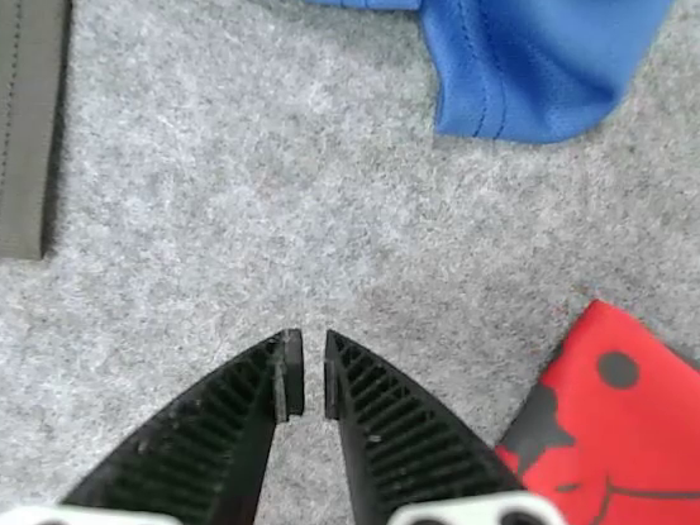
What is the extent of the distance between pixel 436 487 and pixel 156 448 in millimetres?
43

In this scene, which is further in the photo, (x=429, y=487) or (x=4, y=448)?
(x=4, y=448)

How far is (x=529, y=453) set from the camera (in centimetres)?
16.2

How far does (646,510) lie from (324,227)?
4.72 inches

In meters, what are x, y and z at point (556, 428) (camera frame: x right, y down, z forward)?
(0.056, 0.045, 0.161)

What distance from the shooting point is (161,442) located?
0.092 metres

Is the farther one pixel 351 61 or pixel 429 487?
pixel 351 61

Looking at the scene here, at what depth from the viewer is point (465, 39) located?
143 millimetres

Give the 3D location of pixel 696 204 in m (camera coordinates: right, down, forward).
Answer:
(0.096, -0.016, 0.166)

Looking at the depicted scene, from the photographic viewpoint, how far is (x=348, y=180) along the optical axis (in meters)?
0.155

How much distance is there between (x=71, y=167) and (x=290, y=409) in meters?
0.087

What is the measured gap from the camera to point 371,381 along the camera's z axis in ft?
0.373

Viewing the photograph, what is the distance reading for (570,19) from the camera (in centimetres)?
13.2

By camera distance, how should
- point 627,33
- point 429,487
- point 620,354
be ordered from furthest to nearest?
point 620,354 > point 627,33 > point 429,487

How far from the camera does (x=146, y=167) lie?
14.9 cm

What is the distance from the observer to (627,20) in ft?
0.454

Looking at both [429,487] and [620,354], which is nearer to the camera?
[429,487]

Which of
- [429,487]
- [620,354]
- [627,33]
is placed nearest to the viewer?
[429,487]

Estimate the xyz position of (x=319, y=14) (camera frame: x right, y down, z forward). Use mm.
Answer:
(-8, -64, 147)

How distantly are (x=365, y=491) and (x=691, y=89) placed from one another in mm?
142

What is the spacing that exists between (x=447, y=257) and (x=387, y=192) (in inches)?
0.97

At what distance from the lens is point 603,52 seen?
0.138 metres

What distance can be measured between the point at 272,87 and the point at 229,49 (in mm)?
14
